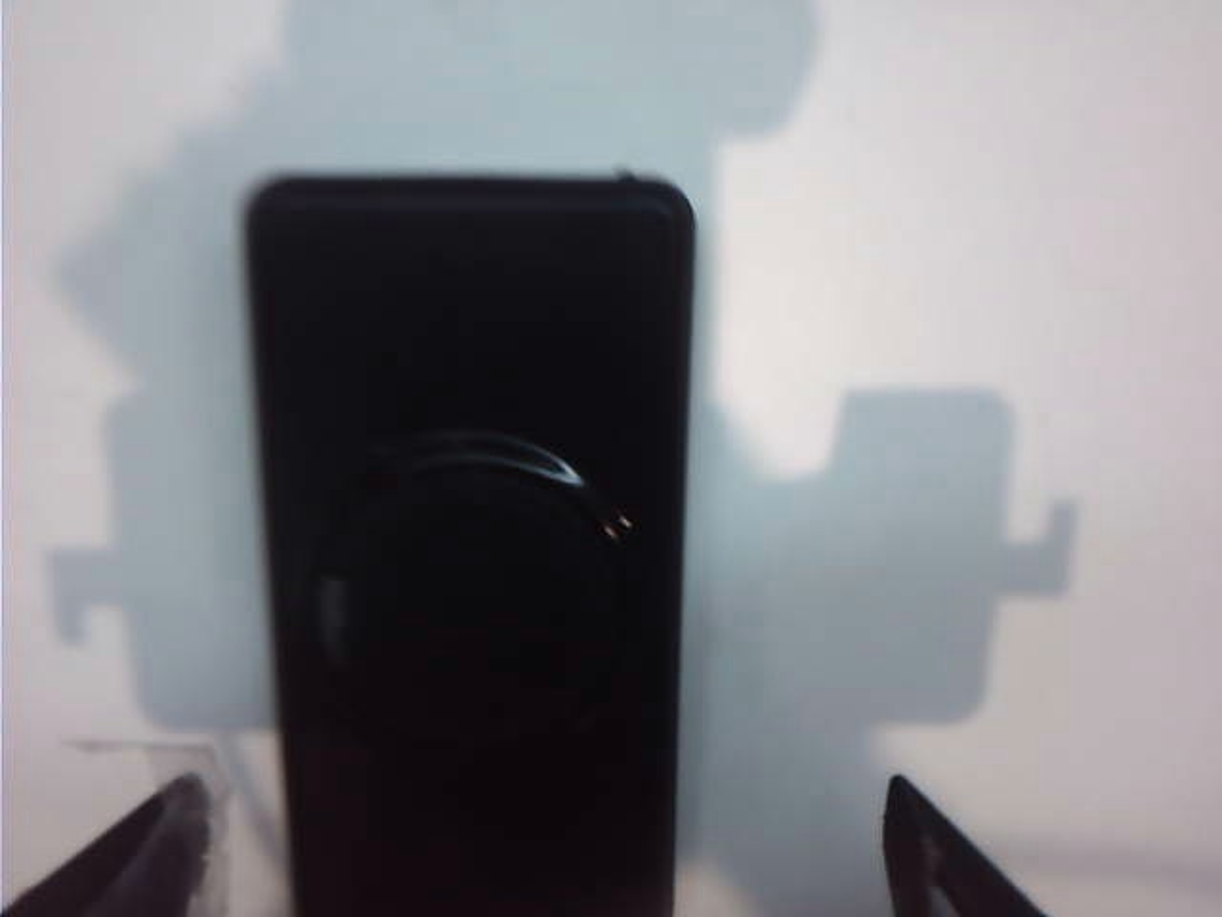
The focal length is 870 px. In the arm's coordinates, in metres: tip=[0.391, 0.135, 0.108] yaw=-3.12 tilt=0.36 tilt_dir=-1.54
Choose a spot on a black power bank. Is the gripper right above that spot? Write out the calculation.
Black power bank: pixel (472, 339)
Where the gripper would land: (573, 628)
Offset right in the picture ≈ -0.016 m
Offset up in the picture ≈ 0.047 m
Picture right, in the arm's axes = (cos(yaw), sin(yaw)) = (cos(-3.12), sin(-3.12)) = (-1.000, -0.022)
Picture up, in the arm's axes = (-sin(yaw), cos(yaw)) = (0.022, -1.000)
Move = offset right · picture right + offset up · picture up = -0.016 · (-1.000, -0.022) + 0.047 · (0.022, -1.000) = (0.017, -0.047) m
New position = tip + move = (0.391, 0.135) + (0.017, -0.047) = (0.408, 0.088) m
Distance to move = √(0.017² + (-0.047)²) = 0.050 m
Lined up (within 0.02 m)? 0.050 ≥ 0.02, so no
